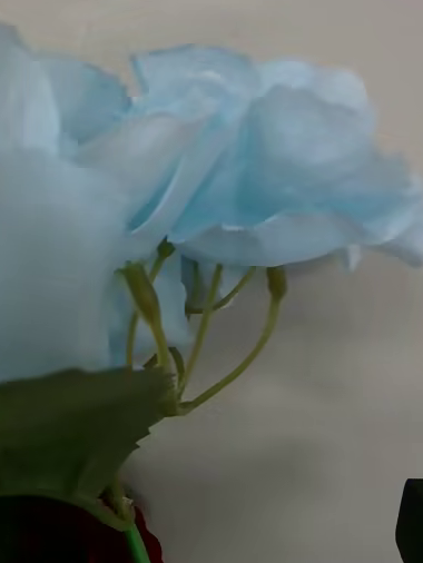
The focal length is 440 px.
How far from the camera would you say the spot at (230, 526) is? Say it as you would aloud.
Sixteen centimetres.
The spot at (182, 535) is less than 24 centimetres from camera, true?
Yes.
The spot at (197, 532) is how far from the camera? Say it as you would aloud.
Sixteen centimetres.
If I'm looking through this camera, how far away is the spot at (185, 495)? Say it as you would aloud.
Sixteen centimetres.
